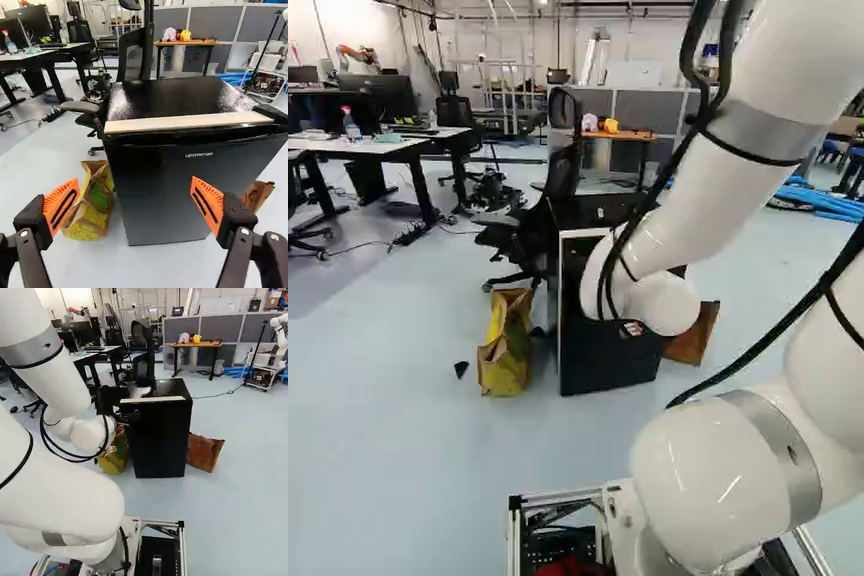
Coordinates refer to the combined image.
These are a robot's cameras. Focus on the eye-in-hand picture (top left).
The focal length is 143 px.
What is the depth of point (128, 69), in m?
0.750
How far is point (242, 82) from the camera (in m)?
2.197
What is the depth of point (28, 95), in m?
2.879
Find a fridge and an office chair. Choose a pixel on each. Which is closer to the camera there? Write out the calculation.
Fridge: pixel (168, 192), depth ≈ 46.7 cm
Office chair: pixel (132, 57), depth ≈ 72.7 cm
Comparison: 46.7 < 72.7
Closer to the camera: fridge
